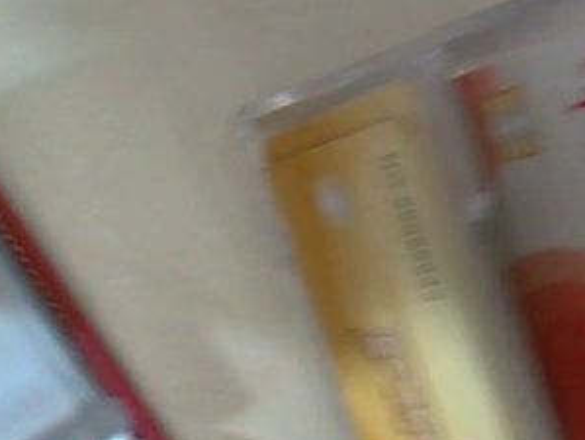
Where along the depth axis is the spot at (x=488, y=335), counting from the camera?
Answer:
It's roughly 0.119 metres from the lens.
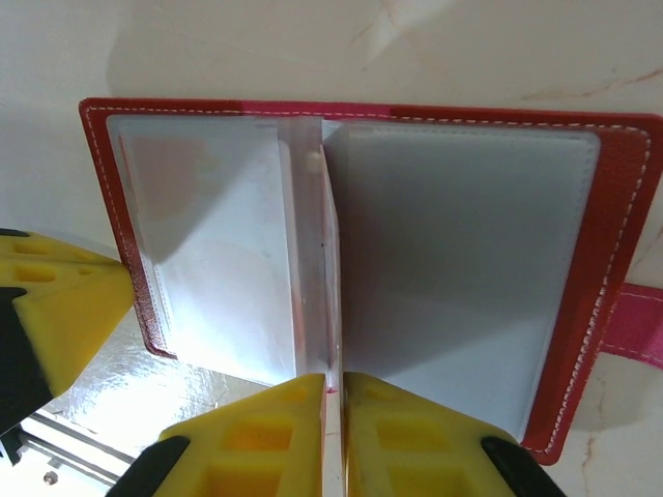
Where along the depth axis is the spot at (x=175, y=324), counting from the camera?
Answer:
It's roughly 0.156 metres from the lens.
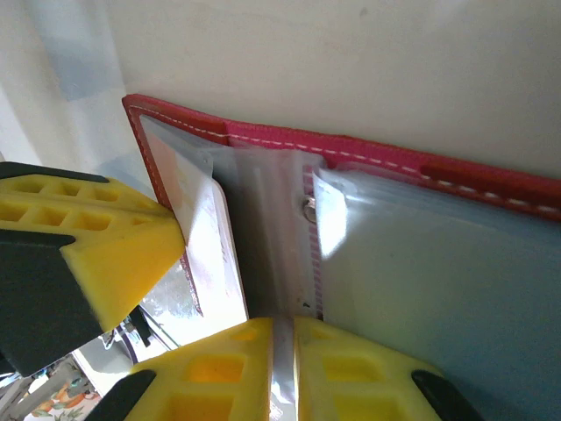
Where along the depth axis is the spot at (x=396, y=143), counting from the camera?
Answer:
It's roughly 0.051 metres from the lens.
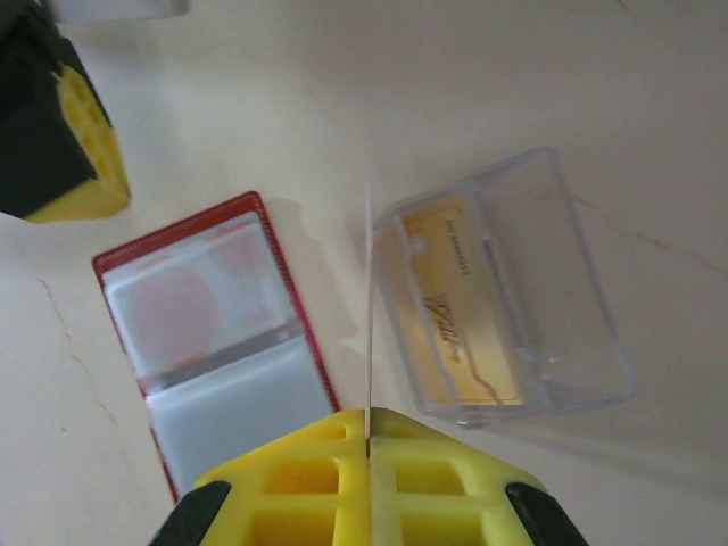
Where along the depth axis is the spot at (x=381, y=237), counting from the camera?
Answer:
It's roughly 0.241 metres from the lens.
